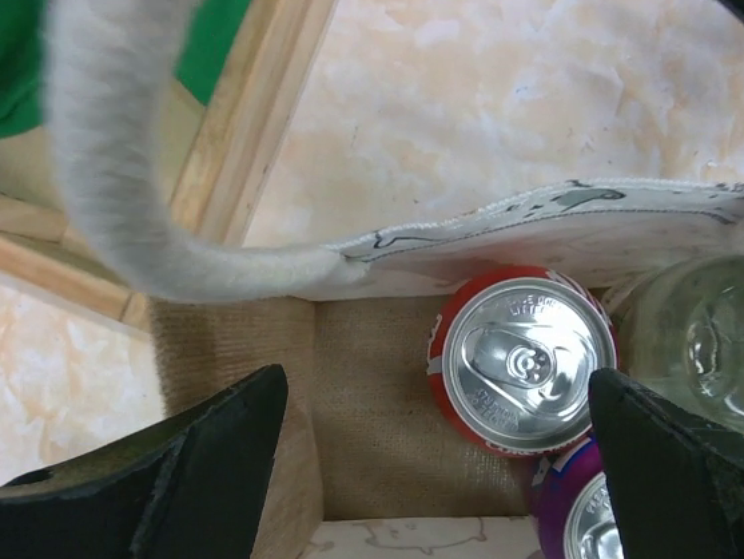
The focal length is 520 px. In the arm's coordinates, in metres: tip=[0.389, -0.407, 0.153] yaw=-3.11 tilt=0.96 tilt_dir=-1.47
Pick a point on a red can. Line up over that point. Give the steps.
Red can: pixel (524, 361)
Spot straight below the gripper: (443, 380)
Gap right in the picture ~ 0.025 m
Gap up in the picture ~ 0.006 m
Picture right, in the arm's axes = (cos(yaw), sin(yaw)) = (cos(-3.11), sin(-3.11)) = (-1.000, -0.032)
Picture up, in the arm's axes = (-sin(yaw), cos(yaw)) = (0.032, -1.000)
Move = gap right * picture right + gap up * picture up = 0.025 * (-1.000, -0.032) + 0.006 * (0.032, -1.000) = (-0.025, -0.007) m
Target = tip + move = (0.389, -0.407) + (-0.025, -0.007) = (0.364, -0.414) m
Distance to move = sqrt((-0.025)**2 + (-0.007)**2) = 0.026 m
Already lined up (within 0.02 m)? 0.026 >= 0.02, so no
